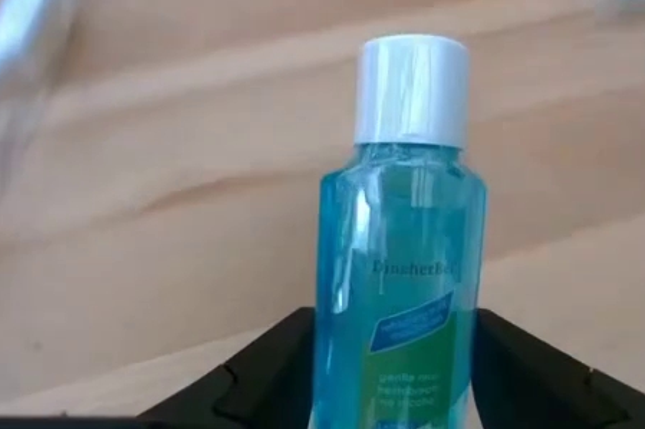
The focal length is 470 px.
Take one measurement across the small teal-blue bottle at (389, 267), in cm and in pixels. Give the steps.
Physical size ≈ 3.5 cm
Edge pixels: (318, 268), (481, 267)
Size in pixels = √((481 - 318)² + (268 - 267)²) = 163 px
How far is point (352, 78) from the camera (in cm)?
16.1
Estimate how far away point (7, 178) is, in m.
0.147
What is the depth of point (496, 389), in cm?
8.6
